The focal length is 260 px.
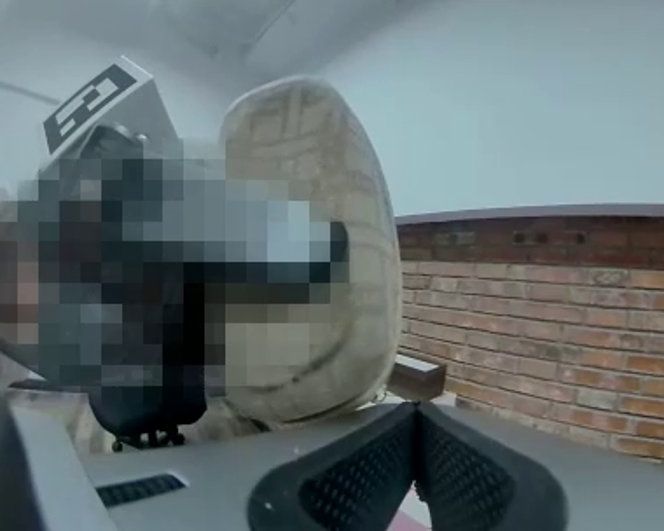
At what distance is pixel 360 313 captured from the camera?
108mm

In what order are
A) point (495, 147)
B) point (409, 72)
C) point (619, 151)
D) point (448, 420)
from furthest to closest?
point (409, 72) > point (495, 147) > point (619, 151) > point (448, 420)

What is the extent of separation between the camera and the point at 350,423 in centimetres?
7.3

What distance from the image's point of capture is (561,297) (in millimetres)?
553

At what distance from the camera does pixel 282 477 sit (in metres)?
0.048

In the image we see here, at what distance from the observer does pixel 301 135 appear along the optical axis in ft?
0.442

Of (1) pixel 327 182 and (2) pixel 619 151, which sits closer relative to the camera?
(1) pixel 327 182

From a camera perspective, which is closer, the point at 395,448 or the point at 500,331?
the point at 395,448

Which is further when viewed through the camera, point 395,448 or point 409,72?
point 409,72

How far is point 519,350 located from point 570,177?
0.532 meters

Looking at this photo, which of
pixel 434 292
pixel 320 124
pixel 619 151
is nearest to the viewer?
pixel 320 124

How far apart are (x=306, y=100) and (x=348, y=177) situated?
5.6cm

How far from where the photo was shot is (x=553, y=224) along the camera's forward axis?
603 millimetres

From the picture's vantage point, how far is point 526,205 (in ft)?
1.909

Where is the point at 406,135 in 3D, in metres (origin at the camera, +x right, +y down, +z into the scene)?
(0.281, -0.551, 1.021)

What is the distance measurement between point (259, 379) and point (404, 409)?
66 millimetres

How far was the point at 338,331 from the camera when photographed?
107 mm

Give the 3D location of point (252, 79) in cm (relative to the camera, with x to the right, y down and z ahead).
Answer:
(-95.4, -193.9, 263.0)

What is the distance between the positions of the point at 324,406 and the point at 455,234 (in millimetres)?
911

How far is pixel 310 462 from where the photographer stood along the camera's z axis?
0.054m

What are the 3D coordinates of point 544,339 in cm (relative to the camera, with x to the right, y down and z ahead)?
(59.2, 21.8, 57.2)

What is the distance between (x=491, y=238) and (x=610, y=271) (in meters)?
0.393

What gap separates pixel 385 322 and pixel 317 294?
32mm
